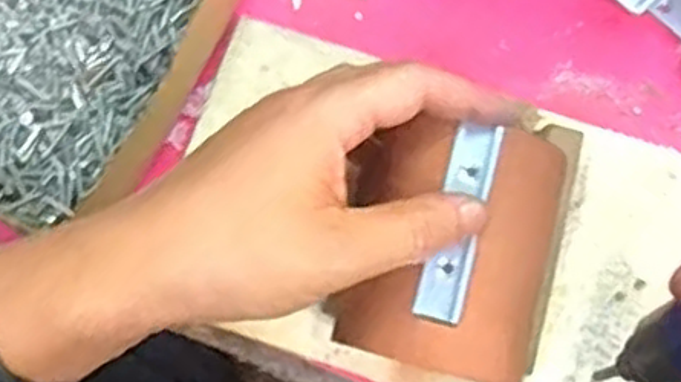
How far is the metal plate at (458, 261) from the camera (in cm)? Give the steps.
Endpoints: (481, 125), (434, 322)
Actual size ≈ 8.0 cm
Apparent size = sqrt((481 - 434)^2 + (322 - 125)^2) = 203 px
Focal length ≈ 940 px
Distance = focal length * actual size / apparent size = 940 * 8.0 / 203 = 37.0 cm
